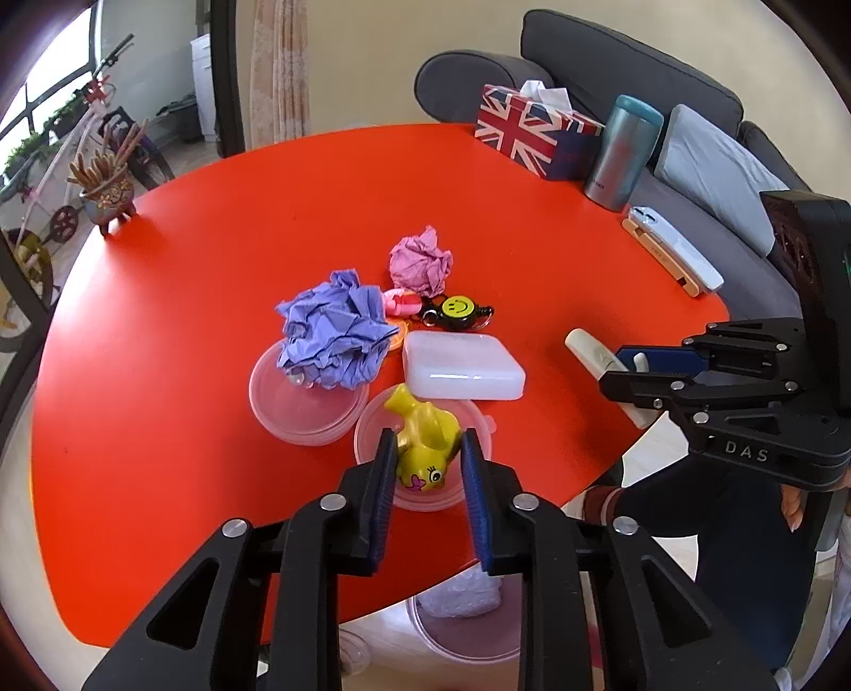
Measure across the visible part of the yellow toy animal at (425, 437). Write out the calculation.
Physical size ≈ 3.3 cm
Edge pixels: (419, 401), (435, 488)
Apparent size = sqrt((435 - 419)^2 + (488 - 401)^2) = 88 px
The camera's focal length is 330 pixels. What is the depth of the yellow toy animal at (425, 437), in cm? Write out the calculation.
Distance from the camera = focal length * physical size / apparent size = 330 * 3.3 / 88 = 12.4 cm
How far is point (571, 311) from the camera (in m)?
0.230
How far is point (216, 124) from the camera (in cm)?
89.7
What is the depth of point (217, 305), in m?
0.195
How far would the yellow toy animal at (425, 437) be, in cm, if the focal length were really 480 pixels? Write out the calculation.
Distance from the camera = focal length * physical size / apparent size = 480 * 3.3 / 88 = 18.0 cm
